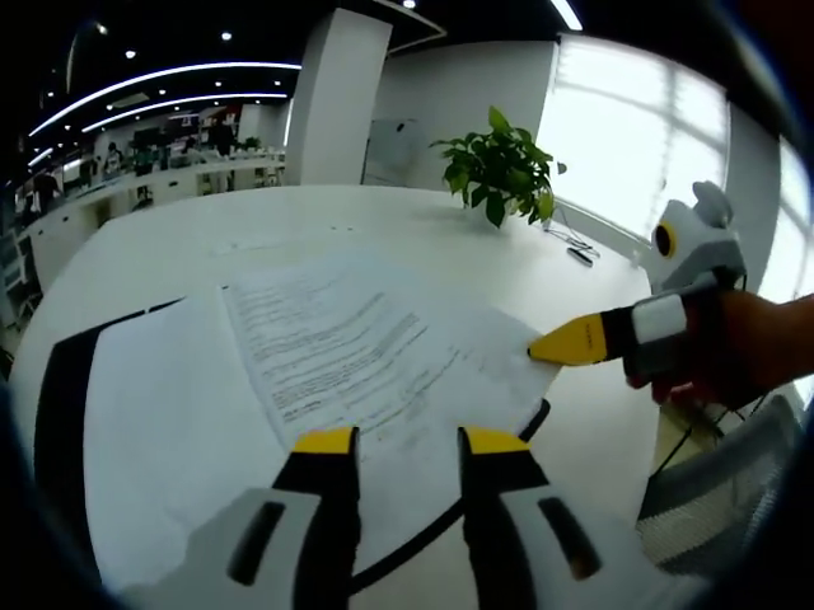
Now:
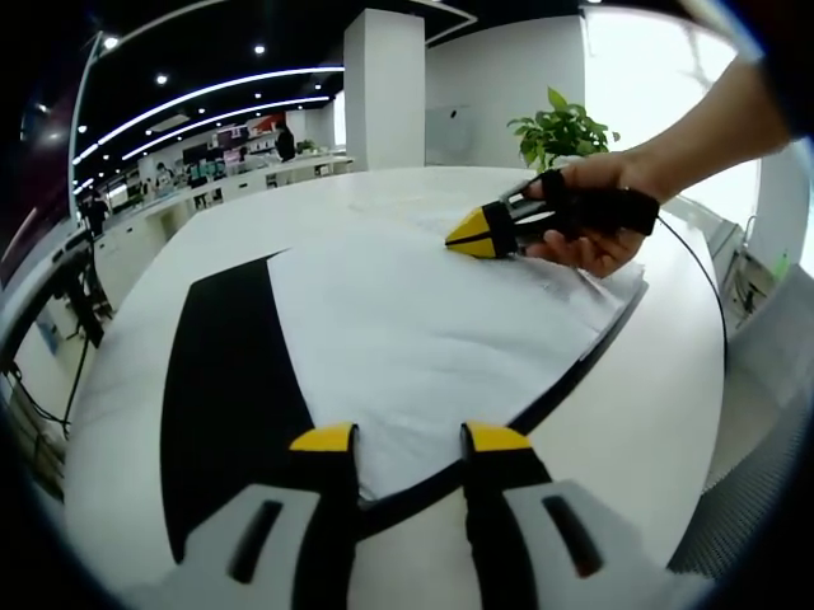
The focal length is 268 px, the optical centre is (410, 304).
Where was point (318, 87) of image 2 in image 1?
[277, 83]
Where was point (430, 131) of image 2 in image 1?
[374, 143]
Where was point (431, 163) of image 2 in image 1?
[370, 176]
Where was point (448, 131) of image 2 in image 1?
[392, 145]
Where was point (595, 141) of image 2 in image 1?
[535, 172]
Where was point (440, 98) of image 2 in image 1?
[391, 110]
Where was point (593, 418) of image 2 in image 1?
out of view
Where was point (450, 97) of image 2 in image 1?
[401, 110]
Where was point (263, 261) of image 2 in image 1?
[97, 331]
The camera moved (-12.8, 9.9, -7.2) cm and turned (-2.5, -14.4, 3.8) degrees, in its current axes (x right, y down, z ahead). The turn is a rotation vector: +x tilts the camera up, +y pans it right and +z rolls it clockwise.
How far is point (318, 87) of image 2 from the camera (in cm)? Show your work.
Same point in image 1: (277, 83)
Lens distortion: too large to triangulate
Depth ~ 460.0 cm
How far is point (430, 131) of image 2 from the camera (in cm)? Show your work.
Same point in image 1: (374, 143)
Lens distortion: too large to triangulate
Depth ~ 325.9 cm
